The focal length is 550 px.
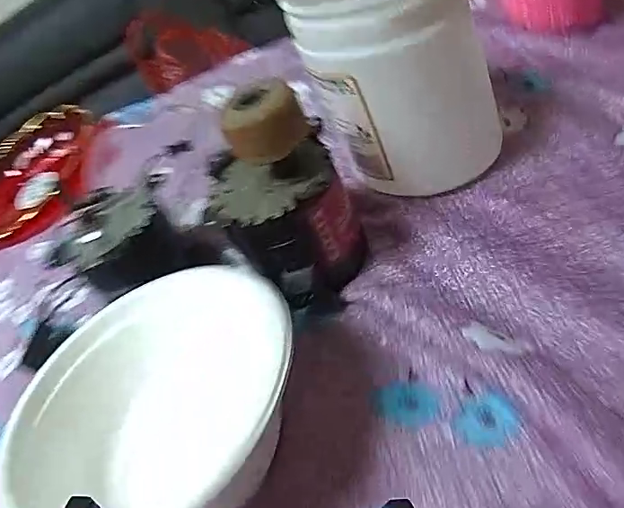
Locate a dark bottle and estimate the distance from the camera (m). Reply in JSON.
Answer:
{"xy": [291, 191], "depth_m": 0.228}

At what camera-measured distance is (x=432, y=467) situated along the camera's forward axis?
0.590 ft

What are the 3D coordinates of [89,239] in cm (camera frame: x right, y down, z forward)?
(-11.4, -1.0, 26.9)

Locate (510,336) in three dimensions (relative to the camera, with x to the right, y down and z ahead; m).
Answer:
(0.078, 0.029, 0.204)

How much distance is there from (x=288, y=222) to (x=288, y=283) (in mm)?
33

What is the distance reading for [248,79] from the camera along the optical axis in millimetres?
428

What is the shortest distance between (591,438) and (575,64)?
0.24 metres

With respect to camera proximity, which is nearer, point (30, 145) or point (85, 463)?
point (85, 463)

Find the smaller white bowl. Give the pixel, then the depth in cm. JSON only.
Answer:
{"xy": [147, 407], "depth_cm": 22.3}

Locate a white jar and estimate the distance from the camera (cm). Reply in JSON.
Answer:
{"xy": [388, 66], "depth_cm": 22.6}

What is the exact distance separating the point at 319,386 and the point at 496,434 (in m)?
0.07

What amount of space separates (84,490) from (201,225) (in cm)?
17.1

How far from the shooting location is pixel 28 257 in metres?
0.40

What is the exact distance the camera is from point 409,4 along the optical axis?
0.21m

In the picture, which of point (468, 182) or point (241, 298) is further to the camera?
point (468, 182)

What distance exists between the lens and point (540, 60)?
0.32m

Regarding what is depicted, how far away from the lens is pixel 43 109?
4.085ft

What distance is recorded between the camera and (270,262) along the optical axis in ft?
0.79

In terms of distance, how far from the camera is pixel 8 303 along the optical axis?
0.37 metres

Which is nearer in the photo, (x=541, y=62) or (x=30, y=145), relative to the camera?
(x=541, y=62)
